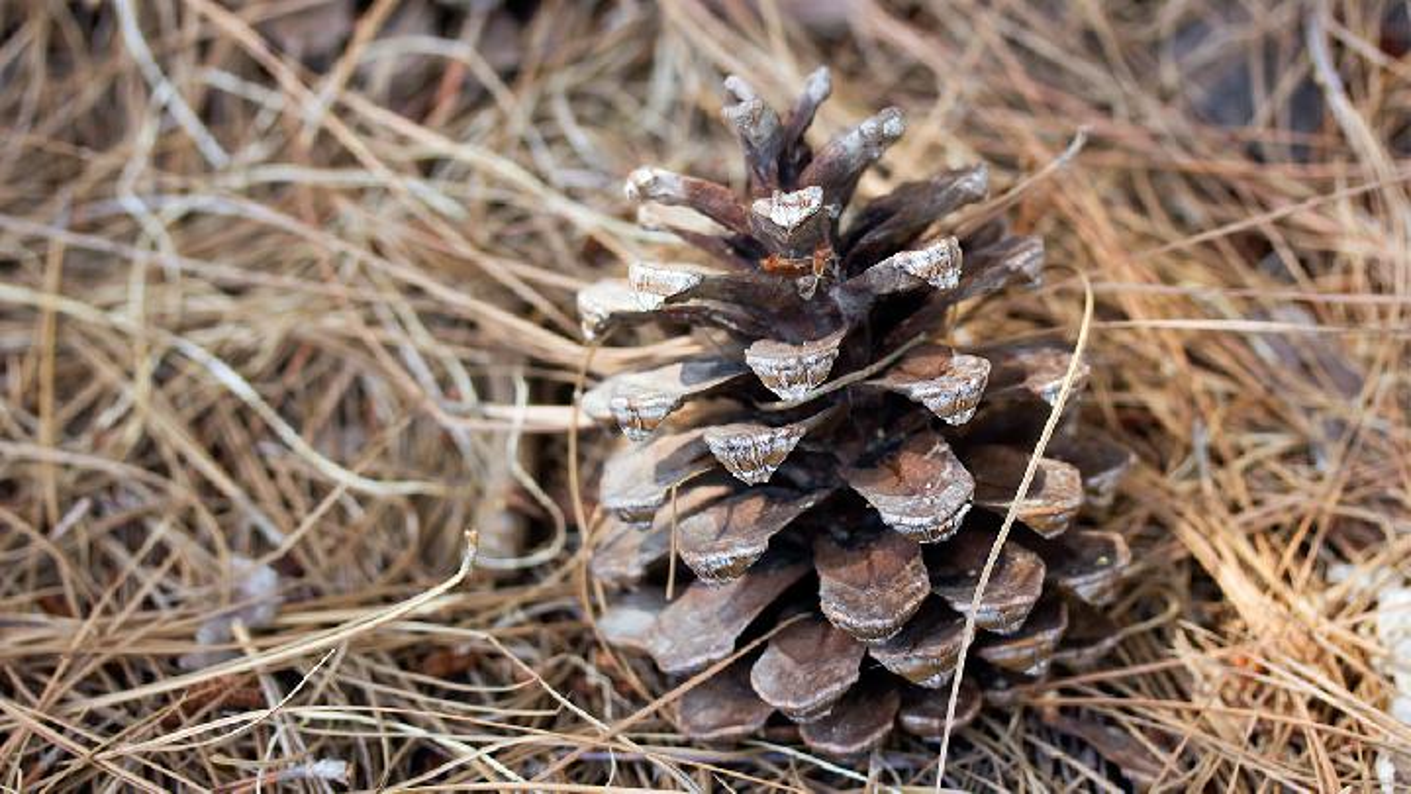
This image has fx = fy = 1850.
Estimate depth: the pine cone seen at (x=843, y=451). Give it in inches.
Its depth is about 10.2in.

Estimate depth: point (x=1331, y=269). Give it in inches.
Its depth is about 12.6in.

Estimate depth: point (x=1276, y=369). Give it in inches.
Its depth is about 12.0in.

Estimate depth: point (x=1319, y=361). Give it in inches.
Its depth is about 12.0in.

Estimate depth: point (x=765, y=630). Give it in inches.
Its depth is about 10.3in.

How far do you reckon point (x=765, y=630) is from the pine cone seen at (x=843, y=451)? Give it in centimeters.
Approximately 2.8cm.

